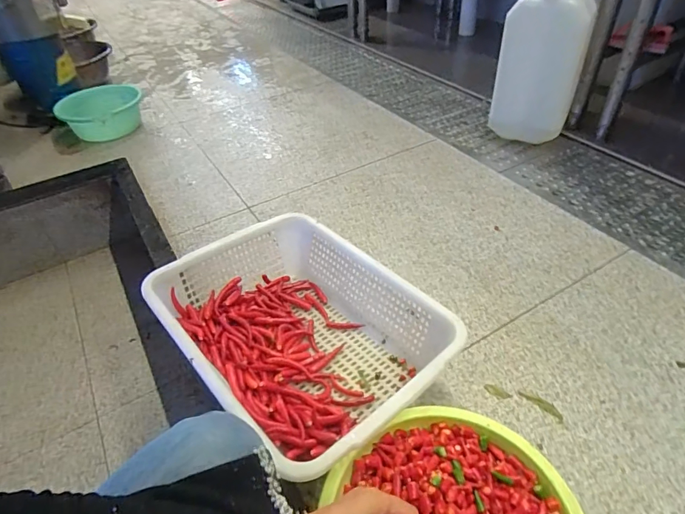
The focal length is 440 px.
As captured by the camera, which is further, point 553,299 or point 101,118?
point 101,118

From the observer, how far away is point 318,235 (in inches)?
31.63

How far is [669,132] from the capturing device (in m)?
1.310

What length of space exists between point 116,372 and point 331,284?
1.826ft

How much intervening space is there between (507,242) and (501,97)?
17.73 inches

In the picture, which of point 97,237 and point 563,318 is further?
point 97,237

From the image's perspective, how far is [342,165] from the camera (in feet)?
3.786

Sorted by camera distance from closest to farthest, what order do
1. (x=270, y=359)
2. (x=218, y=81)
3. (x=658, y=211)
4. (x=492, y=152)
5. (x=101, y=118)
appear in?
(x=270, y=359), (x=658, y=211), (x=492, y=152), (x=101, y=118), (x=218, y=81)

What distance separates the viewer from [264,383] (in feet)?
2.081

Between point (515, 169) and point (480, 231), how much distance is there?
0.914 ft

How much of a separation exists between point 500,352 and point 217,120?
3.706ft

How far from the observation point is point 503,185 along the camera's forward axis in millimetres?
1056

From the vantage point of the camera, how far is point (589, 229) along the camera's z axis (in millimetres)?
922

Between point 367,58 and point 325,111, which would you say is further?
point 367,58

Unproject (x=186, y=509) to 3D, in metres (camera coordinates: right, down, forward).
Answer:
(-0.123, 0.200, 0.346)

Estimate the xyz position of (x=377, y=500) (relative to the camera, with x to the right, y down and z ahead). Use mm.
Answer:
(30, 210, 377)

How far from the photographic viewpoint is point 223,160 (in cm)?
120.4

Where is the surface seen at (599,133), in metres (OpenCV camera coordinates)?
(0.670, -0.321, 1.142)

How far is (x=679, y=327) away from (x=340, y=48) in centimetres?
159.5

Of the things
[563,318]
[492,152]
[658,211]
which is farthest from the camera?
[492,152]

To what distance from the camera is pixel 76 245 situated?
123.9cm

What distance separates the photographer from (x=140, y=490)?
37.1cm

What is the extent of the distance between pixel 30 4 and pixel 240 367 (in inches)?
55.13
